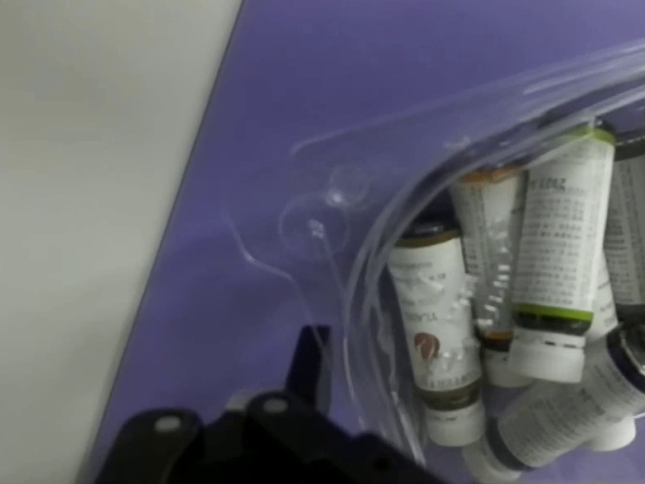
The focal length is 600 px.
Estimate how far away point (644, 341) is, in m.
0.18
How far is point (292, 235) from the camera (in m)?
0.21
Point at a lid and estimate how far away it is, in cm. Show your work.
Location: (545, 352)
Endpoints: (510, 350), (583, 361)
Size in the image = √((583 - 510)² + (361 - 350)²) = 74 px
Real size ≈ 2.1 cm
Distance from the camera = focal length × real size / size in the image = 600 × 2.1 / 74 = 17.0 cm
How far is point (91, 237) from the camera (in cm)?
20.1
